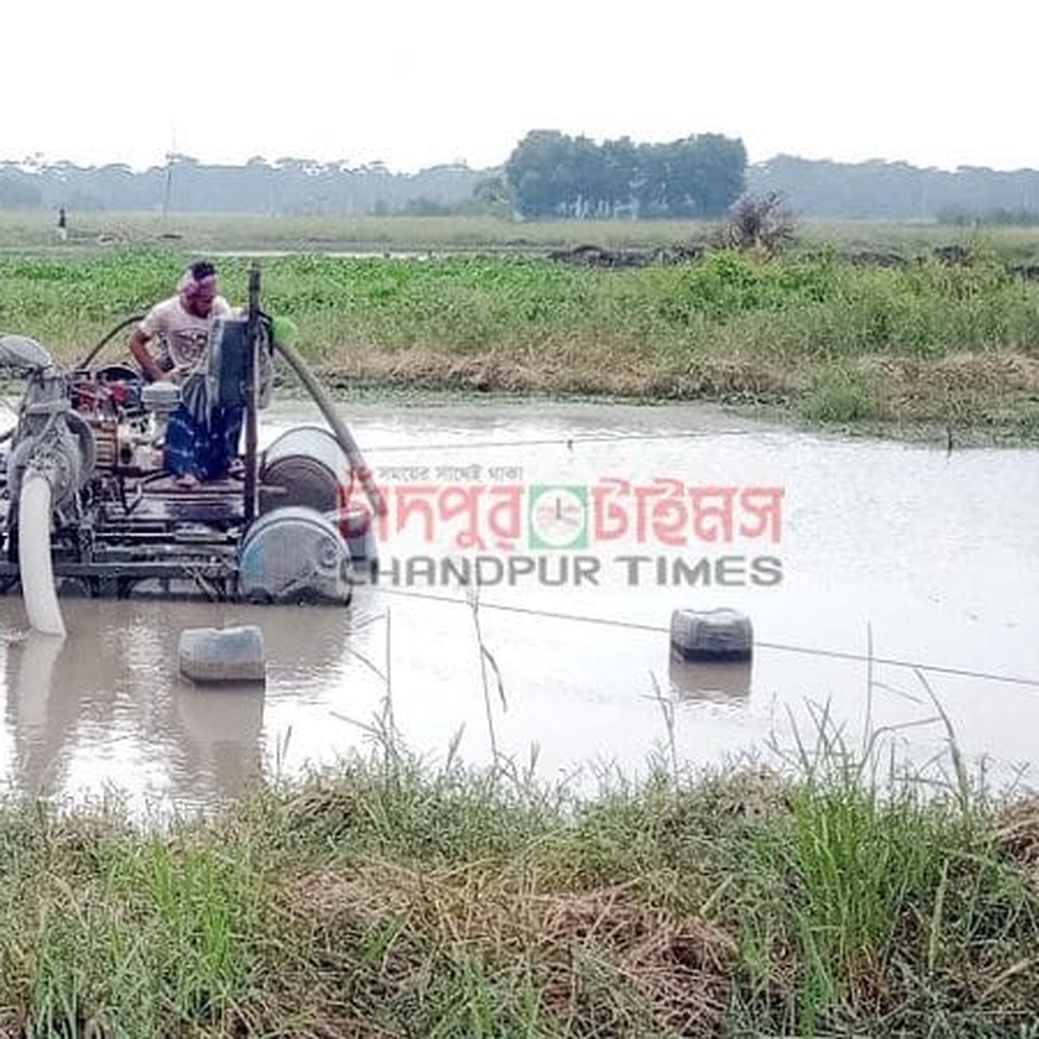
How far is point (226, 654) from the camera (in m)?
7.363
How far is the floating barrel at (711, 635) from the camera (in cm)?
783.6
